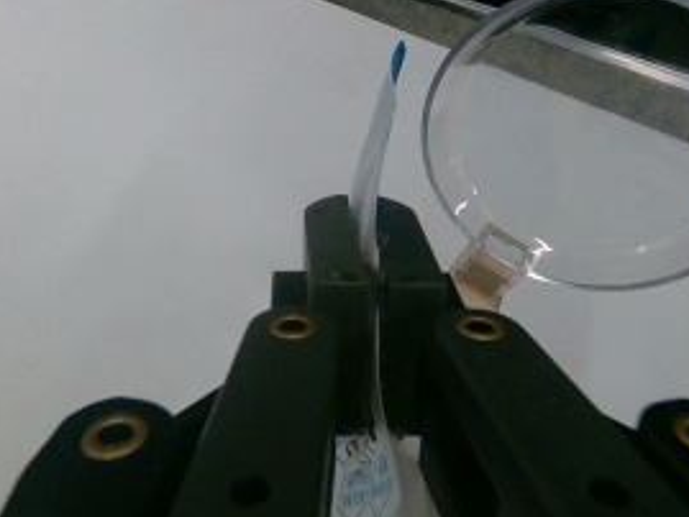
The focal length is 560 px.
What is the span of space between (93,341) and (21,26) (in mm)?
213

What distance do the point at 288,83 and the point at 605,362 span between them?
233 mm

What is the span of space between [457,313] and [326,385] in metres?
0.03

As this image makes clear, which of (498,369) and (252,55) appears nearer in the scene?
(498,369)

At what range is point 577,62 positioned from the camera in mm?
139

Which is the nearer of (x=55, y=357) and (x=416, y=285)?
(x=416, y=285)

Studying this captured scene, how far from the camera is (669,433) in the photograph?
0.06 meters

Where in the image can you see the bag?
[367, 190]

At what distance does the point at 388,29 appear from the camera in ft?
1.23

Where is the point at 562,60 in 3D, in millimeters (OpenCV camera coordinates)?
(54, -49, 139)

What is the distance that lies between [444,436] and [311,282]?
3.1cm

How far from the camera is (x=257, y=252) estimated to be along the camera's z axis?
27.4 centimetres

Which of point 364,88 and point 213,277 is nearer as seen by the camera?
point 213,277

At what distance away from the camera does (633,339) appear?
28.8 centimetres

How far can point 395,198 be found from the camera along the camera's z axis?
0.31 metres

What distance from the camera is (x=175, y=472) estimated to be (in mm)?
59

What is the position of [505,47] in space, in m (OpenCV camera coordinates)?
(0.040, -0.052, 0.138)

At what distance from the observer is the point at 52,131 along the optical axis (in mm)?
289
